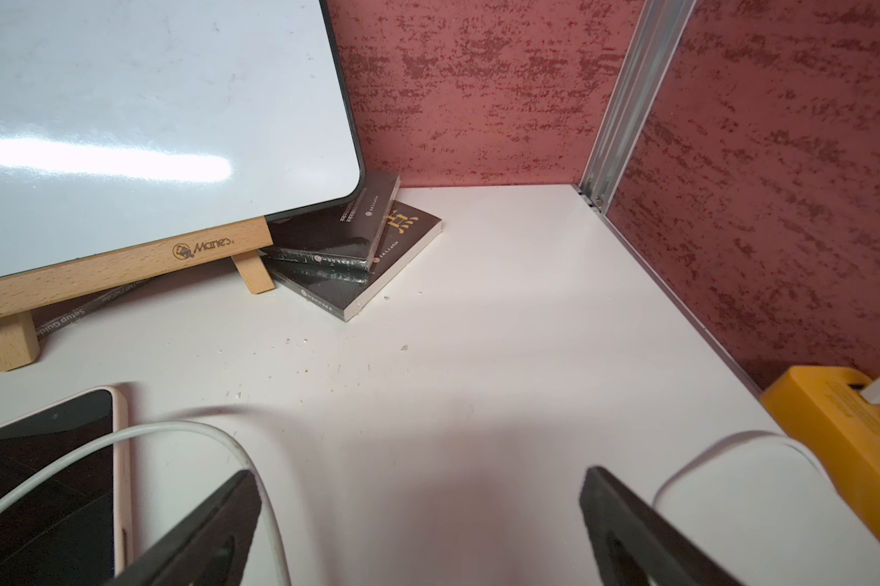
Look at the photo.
Distance from the claw tips to the phone is estimated at 18.8 centimeters.
